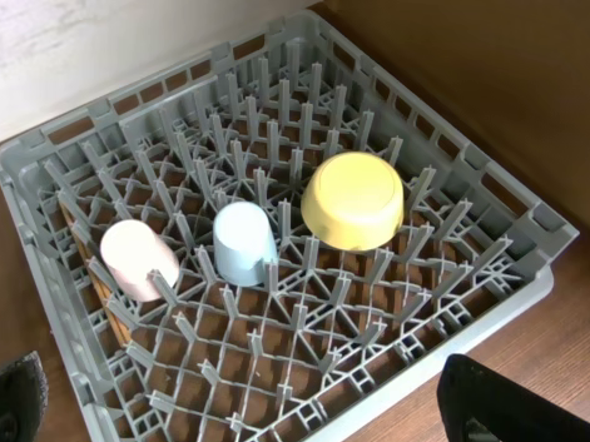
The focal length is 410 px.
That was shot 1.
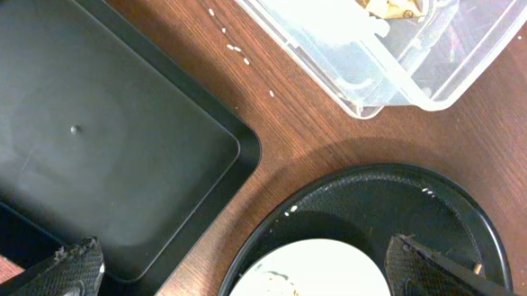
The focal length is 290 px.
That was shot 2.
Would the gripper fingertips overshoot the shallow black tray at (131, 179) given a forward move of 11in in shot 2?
Yes.
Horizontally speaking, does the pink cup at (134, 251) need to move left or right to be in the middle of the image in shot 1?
Right.
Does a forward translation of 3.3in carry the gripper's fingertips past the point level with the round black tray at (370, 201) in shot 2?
No.
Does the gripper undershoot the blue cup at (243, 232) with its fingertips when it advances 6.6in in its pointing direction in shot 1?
Yes.
